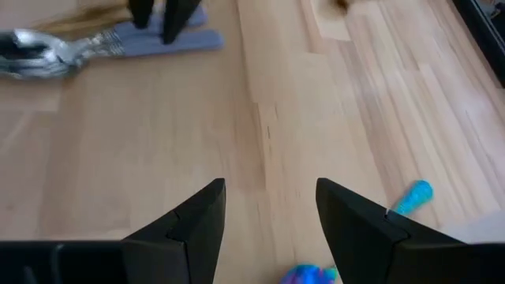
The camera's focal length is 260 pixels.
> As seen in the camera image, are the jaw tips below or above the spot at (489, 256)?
above
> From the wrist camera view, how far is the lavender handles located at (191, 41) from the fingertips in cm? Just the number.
16.4
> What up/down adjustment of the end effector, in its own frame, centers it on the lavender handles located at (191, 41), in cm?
up: 6.1
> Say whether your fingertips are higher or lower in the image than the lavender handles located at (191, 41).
lower
